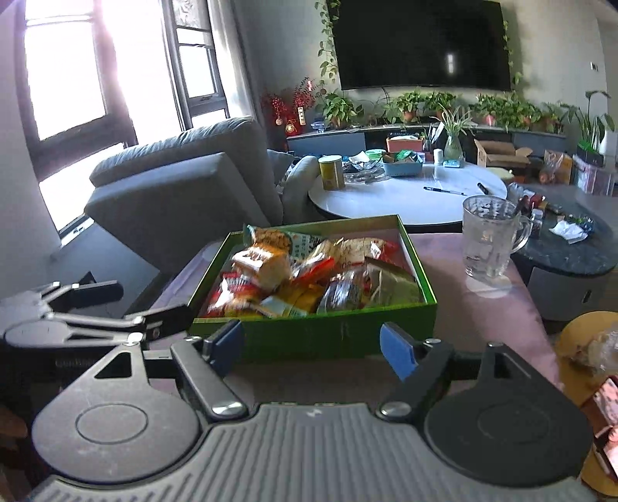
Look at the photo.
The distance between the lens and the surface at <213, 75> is 200.2 cm.
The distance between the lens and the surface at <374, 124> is 230.5 cm.
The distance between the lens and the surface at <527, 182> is 182.6 cm.
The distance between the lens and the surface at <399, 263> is 38.7 cm.
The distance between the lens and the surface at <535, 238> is 71.4 cm.
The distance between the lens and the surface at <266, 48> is 211.0 cm.
